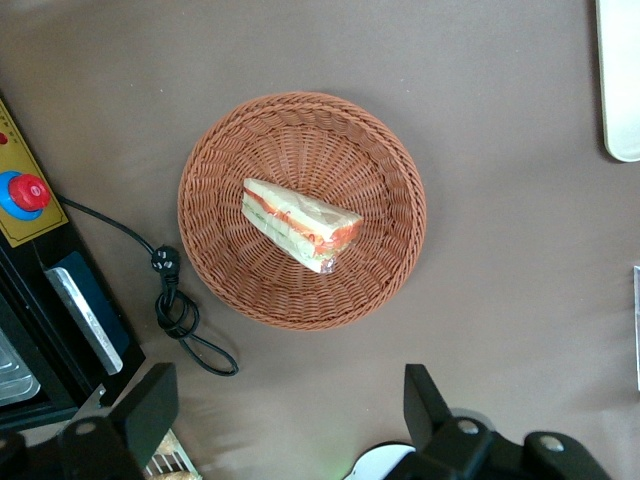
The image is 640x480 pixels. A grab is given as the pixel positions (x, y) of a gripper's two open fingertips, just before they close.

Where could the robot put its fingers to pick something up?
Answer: [[151, 293], [188, 288]]

